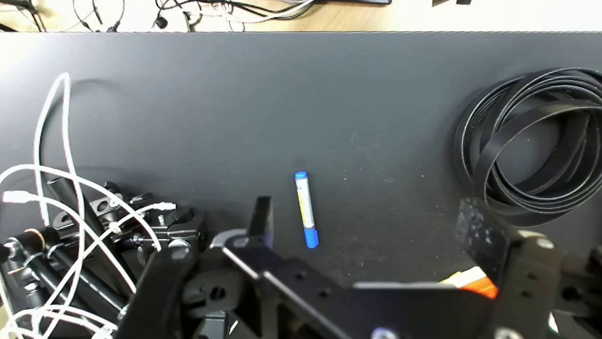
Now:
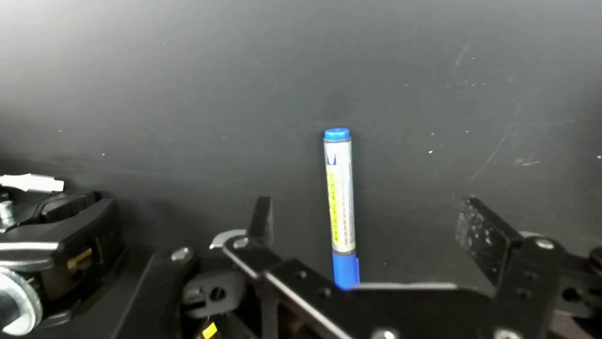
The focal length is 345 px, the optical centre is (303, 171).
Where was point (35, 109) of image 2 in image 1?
[162, 172]
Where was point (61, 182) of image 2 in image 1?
[174, 205]
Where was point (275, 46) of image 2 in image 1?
[270, 138]
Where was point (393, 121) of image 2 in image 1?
[326, 166]
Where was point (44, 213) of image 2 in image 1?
[176, 219]
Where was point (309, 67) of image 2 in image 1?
[286, 146]
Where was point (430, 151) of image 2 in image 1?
[344, 178]
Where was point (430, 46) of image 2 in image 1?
[338, 134]
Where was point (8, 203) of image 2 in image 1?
[162, 216]
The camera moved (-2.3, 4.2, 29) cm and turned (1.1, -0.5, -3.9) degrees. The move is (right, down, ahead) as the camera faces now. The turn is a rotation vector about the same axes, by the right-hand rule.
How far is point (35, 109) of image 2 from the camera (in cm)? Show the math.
Match in image 1: (162, 172)
Lens distortion: small
Corrected for the turn = (162, 172) rotated by (-1.1, 0.5, 3.9) degrees = (166, 169)
Parallax in x = 166 - 35 = 131 px
Pixels from centre = 166 - 303 = -137 px
Depth = (focal length * move right - pixels from centre * move ahead) / parallax = (345 * (-2.3) - (-137) * 29) / 131 = (-793.5 - (-3973)) / 131 = 3179.5 / 131 = 24.3 cm
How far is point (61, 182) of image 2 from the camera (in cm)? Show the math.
Match in image 1: (174, 205)
Lens distortion: small
Corrected for the turn = (174, 205) rotated by (-1.1, 0.5, 3.9) degrees = (175, 203)
Parallax in x = 175 - 61 = 114 px
Pixels from centre = 175 - 303 = -128 px
Depth = (focal length * move right - pixels from centre * move ahead) / parallax = (345 * (-2.3) - (-128) * 29) / 114 = (-793.5 - (-3712)) / 114 = 2918.5 / 114 = 25.6 cm
